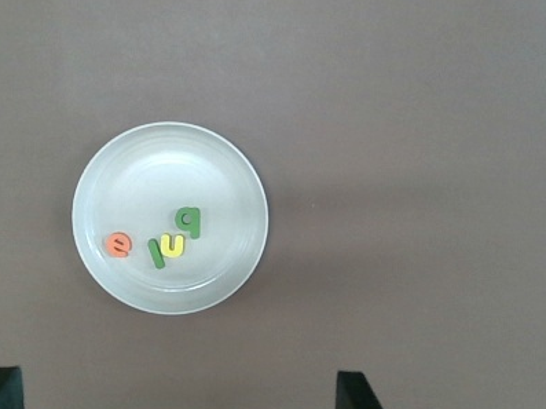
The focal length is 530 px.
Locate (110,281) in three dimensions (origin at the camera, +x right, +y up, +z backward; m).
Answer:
(-0.169, -0.080, -0.541)

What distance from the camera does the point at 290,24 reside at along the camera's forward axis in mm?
530

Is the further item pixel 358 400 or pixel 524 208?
pixel 524 208

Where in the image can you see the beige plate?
(160, 165)

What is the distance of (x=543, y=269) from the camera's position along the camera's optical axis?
0.596m

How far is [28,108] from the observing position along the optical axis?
0.521 meters

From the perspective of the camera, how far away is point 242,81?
1.758 feet

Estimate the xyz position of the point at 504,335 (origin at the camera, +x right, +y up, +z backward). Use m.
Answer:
(0.248, -0.141, -0.604)

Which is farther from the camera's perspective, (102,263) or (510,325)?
(510,325)

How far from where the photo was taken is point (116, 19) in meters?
0.514

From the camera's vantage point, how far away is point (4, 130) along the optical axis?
0.522m

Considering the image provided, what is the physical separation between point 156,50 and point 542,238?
1.472ft

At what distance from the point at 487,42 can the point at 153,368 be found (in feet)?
1.601

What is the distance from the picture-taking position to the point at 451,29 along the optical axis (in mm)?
545

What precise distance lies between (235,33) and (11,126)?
0.817ft

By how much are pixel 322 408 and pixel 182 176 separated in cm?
29.9

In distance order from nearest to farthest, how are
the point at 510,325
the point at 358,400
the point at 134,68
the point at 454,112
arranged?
the point at 358,400, the point at 134,68, the point at 454,112, the point at 510,325

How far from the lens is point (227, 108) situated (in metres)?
0.539
